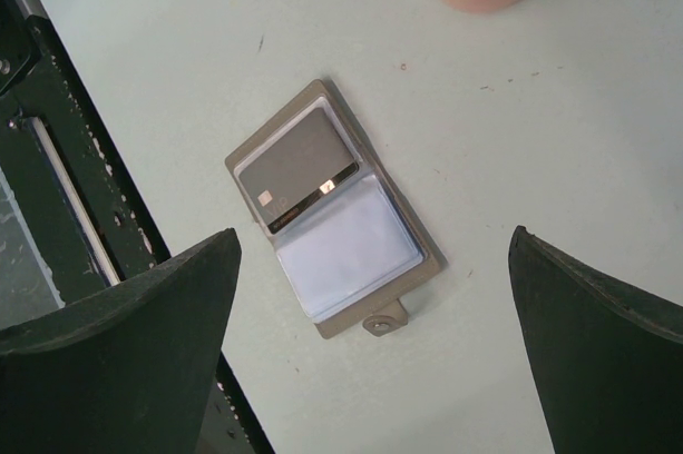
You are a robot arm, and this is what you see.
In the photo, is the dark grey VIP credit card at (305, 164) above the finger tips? Yes.
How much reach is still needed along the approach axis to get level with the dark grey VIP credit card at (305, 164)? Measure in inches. 5.7
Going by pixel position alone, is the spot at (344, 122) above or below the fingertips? Above.
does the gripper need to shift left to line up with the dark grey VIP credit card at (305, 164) Yes.
